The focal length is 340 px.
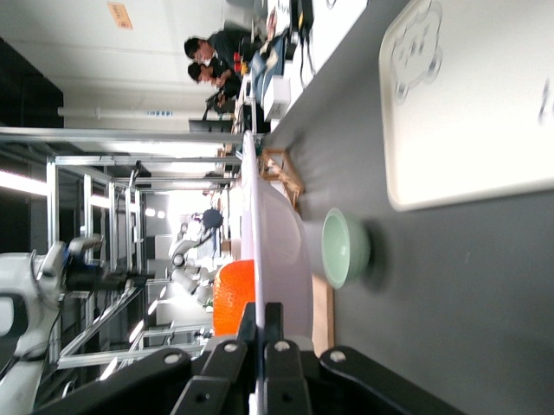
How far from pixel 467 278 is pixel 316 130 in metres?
0.58

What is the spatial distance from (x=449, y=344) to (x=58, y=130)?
1484 millimetres

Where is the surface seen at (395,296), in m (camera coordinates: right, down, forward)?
(0.176, 0.134, 0.508)

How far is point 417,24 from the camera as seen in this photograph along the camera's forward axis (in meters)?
0.44

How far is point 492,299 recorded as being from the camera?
13.05 inches

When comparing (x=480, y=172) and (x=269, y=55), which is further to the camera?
(x=269, y=55)

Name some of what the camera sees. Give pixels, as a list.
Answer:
- orange sign (119, 15)

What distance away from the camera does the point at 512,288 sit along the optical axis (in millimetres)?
310

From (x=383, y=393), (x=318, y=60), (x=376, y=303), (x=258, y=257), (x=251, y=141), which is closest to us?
(x=383, y=393)

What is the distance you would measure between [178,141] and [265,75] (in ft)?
1.55

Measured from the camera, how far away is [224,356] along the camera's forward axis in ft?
0.37

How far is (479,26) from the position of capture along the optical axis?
33.7 centimetres

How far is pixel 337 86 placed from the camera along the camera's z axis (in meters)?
0.72

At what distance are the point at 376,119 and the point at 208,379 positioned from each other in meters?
0.53

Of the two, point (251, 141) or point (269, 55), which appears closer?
point (251, 141)

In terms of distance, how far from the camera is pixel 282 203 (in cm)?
19.1

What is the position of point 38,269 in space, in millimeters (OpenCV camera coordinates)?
(-518, 130, 713)

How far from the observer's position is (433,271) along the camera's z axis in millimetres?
421
